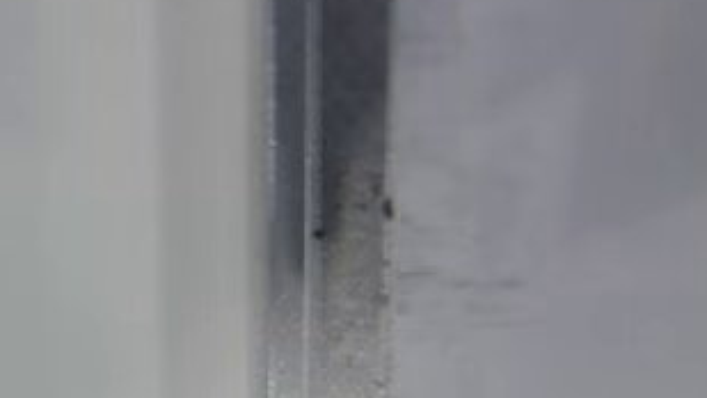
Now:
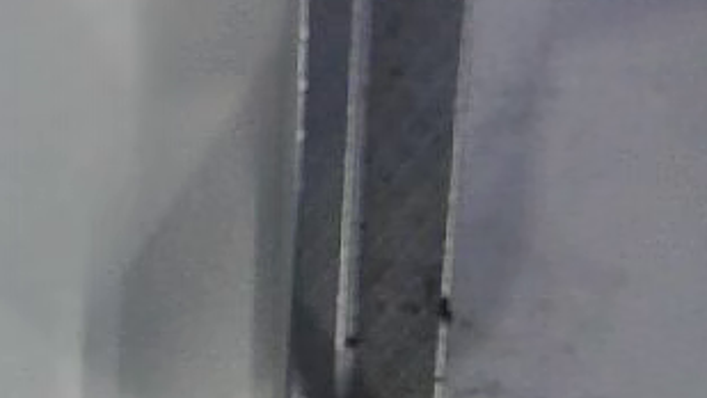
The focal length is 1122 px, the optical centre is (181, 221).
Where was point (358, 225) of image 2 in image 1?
[319, 142]
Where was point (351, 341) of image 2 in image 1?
[316, 234]
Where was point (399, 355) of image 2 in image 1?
[354, 246]
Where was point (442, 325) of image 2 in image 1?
[386, 221]
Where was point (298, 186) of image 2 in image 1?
[273, 113]
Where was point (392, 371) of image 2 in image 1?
[349, 259]
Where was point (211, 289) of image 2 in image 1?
[208, 197]
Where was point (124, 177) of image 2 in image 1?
[140, 109]
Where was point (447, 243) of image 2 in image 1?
[387, 155]
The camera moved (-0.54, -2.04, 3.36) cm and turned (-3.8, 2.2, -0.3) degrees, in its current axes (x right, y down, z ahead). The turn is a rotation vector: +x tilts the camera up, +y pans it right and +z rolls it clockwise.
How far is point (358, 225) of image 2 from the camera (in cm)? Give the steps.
In image 1: (319, 142)
Lens distortion: small
Without the rotation = (319, 142) rotated by (3.8, -2.2, 0.3) degrees = (277, 68)
Disparity in y = 68 − 225 = -157 px
Pixels from centre = 68 − 221 = -153 px
Depth = (focal length × move down − pixels from centre × move ahead) / disparity = (1122 × (-2.04) − (-153) × 3.36) / (-157) = (-2288.88 − (-514.08)) / (-157) = -1774.8 / (-157) = 11.3 cm
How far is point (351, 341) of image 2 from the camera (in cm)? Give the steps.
In image 1: (316, 234)
Lens distortion: small
Without the rotation = (316, 234) rotated by (3.8, -2.2, 0.3) degrees = (273, 160)
Disparity in y = 160 − 341 = -181 px
Pixels from centre = 160 − 221 = -61 px
Depth = (focal length × move down − pixels from centre × move ahead) / disparity = (1122 × (-2.04) − (-61) × 3.36) / (-181) = (-2288.88 − (-204.96)) / (-181) = -2083.92 / (-181) = 11.5 cm
